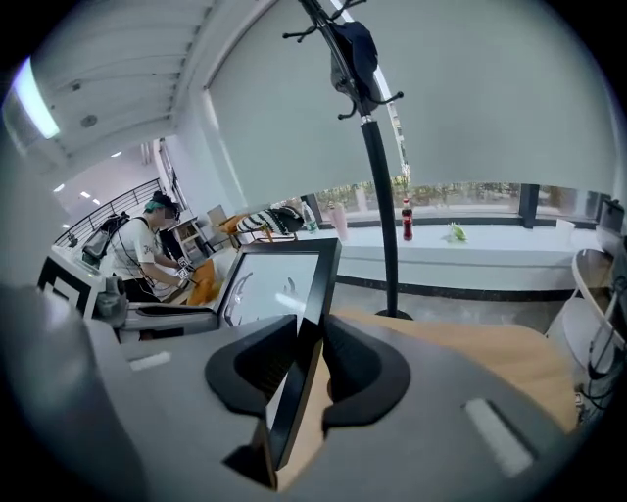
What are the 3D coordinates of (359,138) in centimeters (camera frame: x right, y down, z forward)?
(28.7, -65.9, 77.4)

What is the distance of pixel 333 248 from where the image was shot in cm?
12.7

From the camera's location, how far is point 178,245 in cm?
233.9

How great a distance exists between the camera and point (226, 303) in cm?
14.9

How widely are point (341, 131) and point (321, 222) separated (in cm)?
84.6

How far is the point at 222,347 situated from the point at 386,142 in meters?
1.029

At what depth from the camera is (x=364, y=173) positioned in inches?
34.48

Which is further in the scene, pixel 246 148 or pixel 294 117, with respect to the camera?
pixel 246 148

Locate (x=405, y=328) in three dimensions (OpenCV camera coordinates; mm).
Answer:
(254, 230, 334)

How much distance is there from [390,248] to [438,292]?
2.177ft

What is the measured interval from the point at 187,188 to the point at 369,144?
139.06 inches

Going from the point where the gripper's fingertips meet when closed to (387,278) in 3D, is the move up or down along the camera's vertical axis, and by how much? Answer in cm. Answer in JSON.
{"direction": "down", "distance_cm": 8.9}

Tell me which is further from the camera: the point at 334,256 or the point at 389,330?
the point at 334,256

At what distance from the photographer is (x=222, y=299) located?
15.2 cm

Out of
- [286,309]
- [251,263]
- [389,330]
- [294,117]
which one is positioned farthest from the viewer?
[294,117]

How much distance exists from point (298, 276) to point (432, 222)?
1107 millimetres

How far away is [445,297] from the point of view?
747 millimetres

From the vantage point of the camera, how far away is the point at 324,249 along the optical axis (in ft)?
0.426

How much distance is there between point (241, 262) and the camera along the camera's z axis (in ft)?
0.561

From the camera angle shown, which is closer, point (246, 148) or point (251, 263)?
point (251, 263)

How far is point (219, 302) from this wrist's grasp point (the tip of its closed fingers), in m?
0.113

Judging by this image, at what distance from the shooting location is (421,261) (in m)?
0.742

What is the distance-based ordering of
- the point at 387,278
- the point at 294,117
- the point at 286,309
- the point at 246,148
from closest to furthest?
the point at 286,309 < the point at 387,278 < the point at 294,117 < the point at 246,148

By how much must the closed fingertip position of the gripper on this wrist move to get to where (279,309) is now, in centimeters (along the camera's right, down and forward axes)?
(-2.2, 0.4, 1.7)

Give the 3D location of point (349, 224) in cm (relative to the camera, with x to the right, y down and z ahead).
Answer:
(31.7, -18.4, 124.4)

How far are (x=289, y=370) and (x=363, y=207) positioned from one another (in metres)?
1.346

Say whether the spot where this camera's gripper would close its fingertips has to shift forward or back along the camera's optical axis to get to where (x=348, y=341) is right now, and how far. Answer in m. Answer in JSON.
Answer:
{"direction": "back", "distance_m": 0.030}
